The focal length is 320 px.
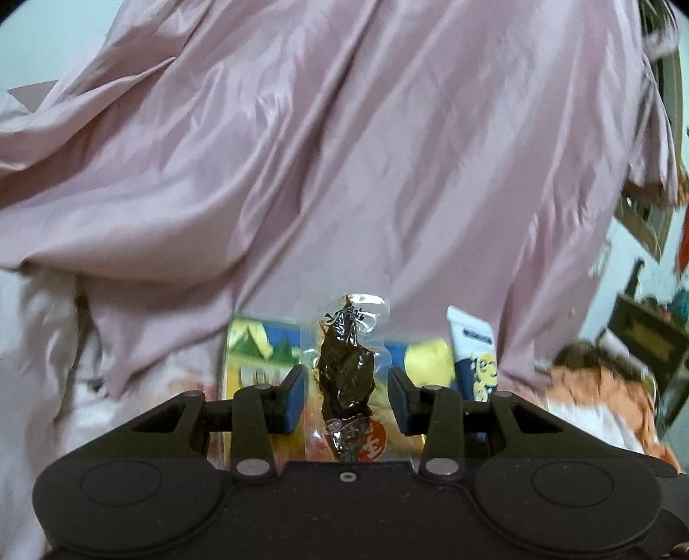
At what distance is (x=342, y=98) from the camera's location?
0.340 m

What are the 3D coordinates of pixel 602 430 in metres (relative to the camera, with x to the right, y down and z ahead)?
(0.561, 0.293, 0.500)

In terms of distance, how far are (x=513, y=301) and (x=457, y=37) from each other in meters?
0.592

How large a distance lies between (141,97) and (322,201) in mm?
314

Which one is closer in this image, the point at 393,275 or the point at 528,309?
the point at 393,275

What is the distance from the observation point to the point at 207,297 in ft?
1.242

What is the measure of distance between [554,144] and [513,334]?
0.453 metres

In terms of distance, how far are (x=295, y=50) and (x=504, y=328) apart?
713mm

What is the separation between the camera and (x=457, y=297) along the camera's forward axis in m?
0.606

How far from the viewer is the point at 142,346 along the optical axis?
28.3 centimetres

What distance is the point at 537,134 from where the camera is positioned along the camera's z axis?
0.462 m

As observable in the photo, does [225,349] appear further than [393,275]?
No

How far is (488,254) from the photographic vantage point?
1.914ft

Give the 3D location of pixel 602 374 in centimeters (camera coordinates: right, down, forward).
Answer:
(69.0, 20.6, 65.6)

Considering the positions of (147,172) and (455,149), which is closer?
(147,172)

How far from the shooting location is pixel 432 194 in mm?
497

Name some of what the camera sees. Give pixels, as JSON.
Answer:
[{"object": "clear packet", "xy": [347, 379]}]

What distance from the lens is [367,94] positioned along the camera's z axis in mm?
343
